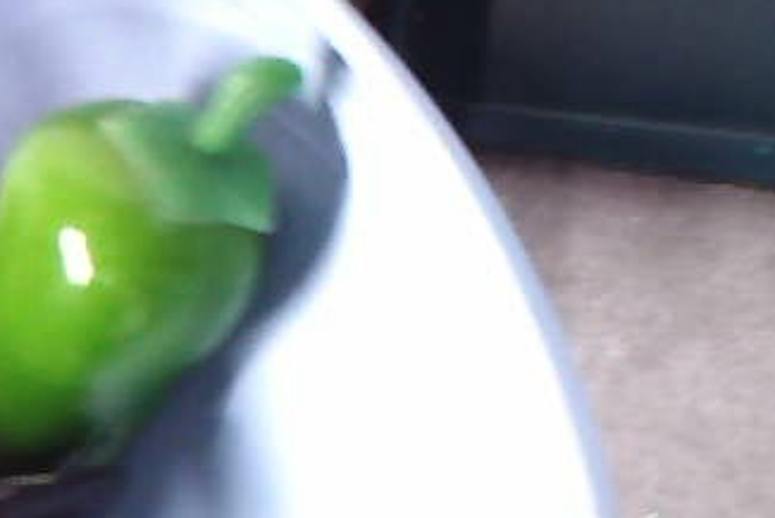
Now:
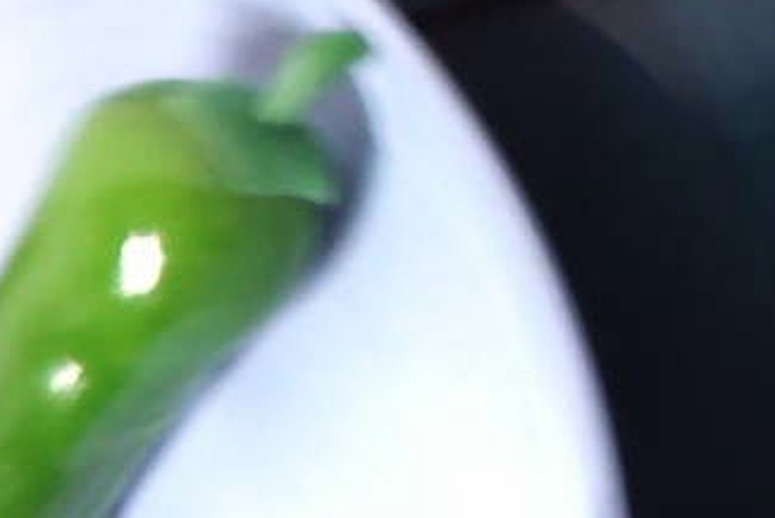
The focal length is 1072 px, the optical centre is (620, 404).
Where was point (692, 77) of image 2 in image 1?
out of view
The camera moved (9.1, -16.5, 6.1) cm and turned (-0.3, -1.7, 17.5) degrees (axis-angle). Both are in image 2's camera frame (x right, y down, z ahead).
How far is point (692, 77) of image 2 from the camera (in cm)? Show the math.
In image 1: out of view, so can't triangulate
Depth ~ 13.4 cm
